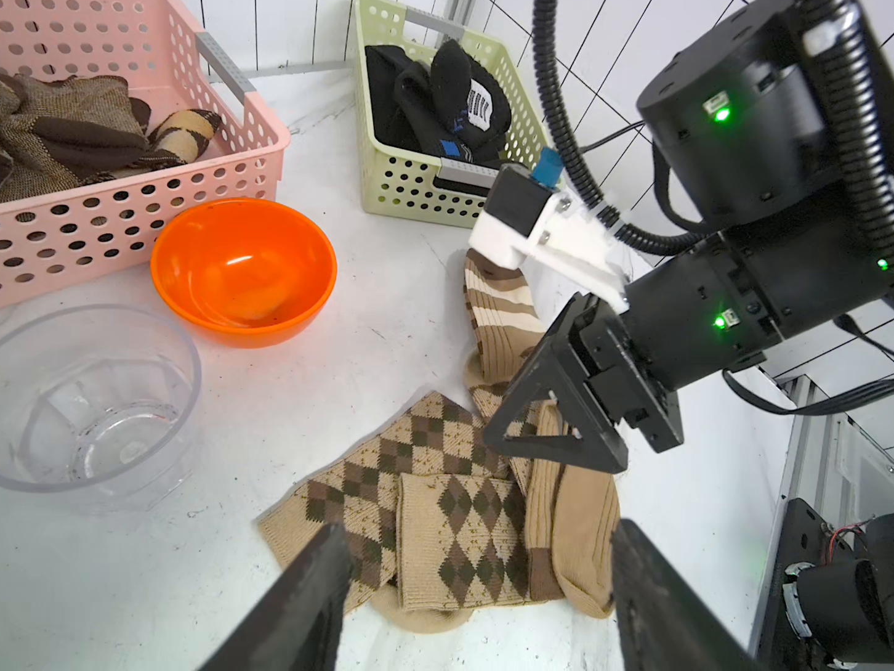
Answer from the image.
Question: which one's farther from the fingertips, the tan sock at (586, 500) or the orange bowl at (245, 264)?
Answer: the orange bowl

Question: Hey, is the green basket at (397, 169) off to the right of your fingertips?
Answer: no

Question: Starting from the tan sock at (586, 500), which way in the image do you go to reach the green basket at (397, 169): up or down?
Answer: up

